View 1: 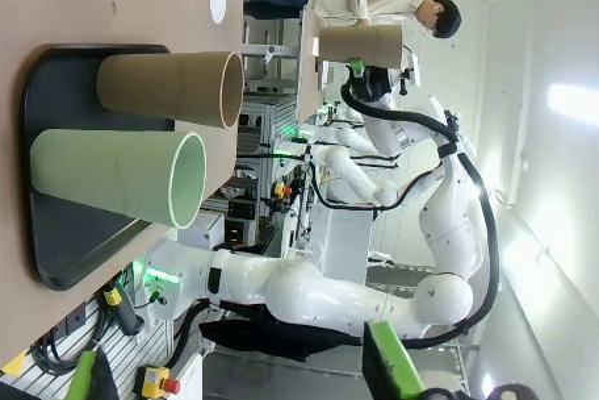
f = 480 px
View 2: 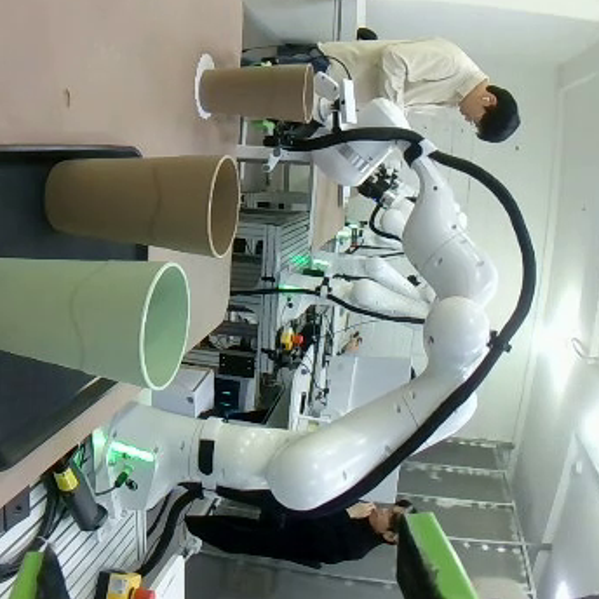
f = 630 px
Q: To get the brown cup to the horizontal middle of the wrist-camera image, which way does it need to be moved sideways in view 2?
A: Right.
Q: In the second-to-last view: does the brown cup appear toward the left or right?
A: Left.
